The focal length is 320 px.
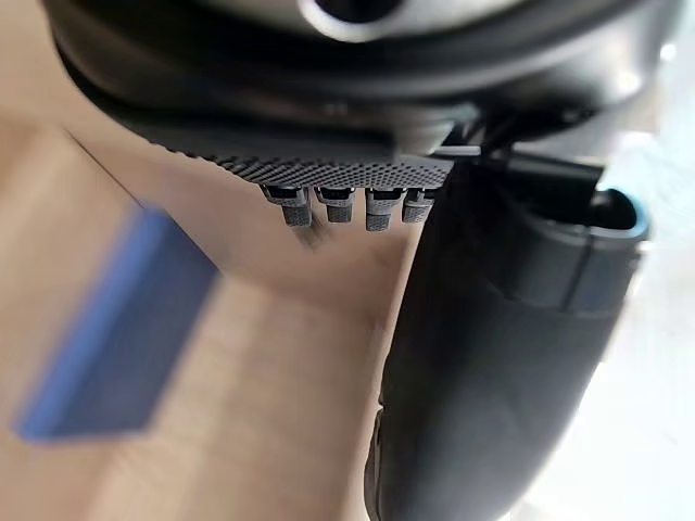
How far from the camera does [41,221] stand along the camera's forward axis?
0.338 metres

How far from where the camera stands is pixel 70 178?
0.354 m

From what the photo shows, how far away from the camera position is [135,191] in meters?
0.415

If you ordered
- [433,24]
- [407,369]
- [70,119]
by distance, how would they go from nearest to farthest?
[433,24], [407,369], [70,119]

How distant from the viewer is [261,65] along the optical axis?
0.042 m

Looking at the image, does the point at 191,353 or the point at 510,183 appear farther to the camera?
the point at 191,353

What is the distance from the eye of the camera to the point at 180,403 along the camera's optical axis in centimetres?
58.5

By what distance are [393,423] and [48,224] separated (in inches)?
17.56

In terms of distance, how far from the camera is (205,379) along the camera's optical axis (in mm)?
601

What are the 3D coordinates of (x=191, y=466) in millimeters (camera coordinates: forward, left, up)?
(551, 290, -325)

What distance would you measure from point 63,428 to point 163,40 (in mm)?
520

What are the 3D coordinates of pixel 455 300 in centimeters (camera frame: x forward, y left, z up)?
(5.6, -1.6, -0.4)

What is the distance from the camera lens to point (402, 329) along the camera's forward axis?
0.071m

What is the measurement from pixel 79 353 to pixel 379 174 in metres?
0.490

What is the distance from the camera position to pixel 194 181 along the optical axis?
0.352 meters

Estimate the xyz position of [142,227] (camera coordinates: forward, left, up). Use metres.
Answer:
(0.455, 0.307, 0.066)

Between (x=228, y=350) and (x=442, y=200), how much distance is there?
64.1cm

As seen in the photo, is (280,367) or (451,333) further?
(280,367)

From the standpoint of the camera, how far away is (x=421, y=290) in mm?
64

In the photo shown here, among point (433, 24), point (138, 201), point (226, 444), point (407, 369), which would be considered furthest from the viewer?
point (226, 444)

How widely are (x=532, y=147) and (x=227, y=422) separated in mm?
655

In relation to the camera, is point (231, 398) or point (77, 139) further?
point (231, 398)
